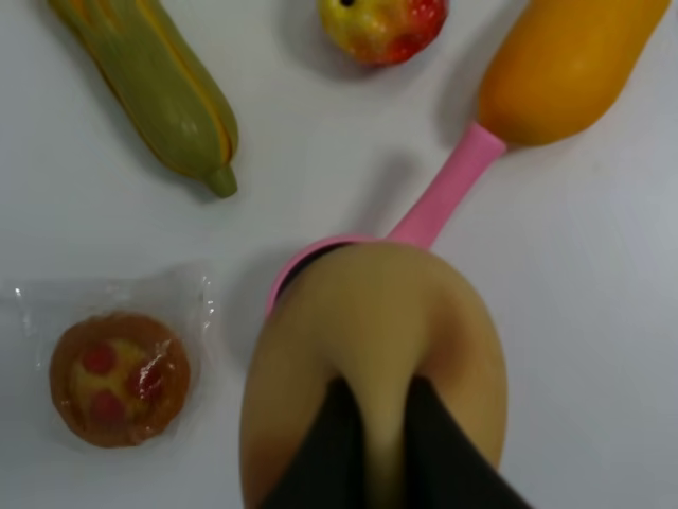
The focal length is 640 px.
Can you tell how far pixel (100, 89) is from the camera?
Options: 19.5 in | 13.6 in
13.6 in
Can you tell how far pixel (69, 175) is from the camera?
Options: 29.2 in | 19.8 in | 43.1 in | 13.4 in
13.4 in
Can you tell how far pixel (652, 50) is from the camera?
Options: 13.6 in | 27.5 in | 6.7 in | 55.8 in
13.6 in
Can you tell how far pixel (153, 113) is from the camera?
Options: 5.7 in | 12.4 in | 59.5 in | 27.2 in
12.4 in
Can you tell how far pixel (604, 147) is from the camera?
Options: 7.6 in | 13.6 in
13.6 in
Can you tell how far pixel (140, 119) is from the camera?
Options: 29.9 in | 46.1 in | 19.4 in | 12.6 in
12.6 in
